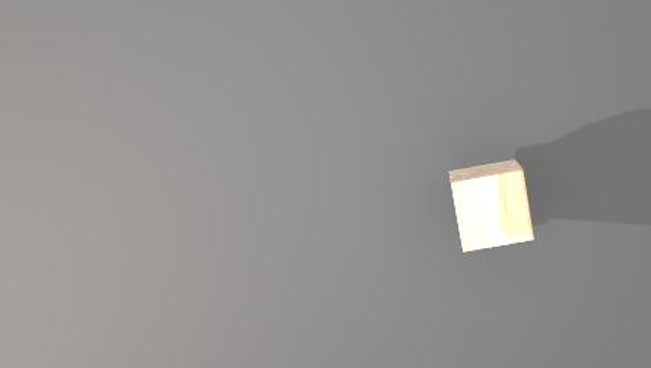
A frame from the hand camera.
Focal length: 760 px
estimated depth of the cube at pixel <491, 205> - 30.6 cm
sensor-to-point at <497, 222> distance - 30.7 cm
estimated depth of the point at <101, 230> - 36.0 cm
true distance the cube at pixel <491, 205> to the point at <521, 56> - 6.8 cm
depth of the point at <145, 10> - 34.0 cm
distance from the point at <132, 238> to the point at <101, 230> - 1.4 cm
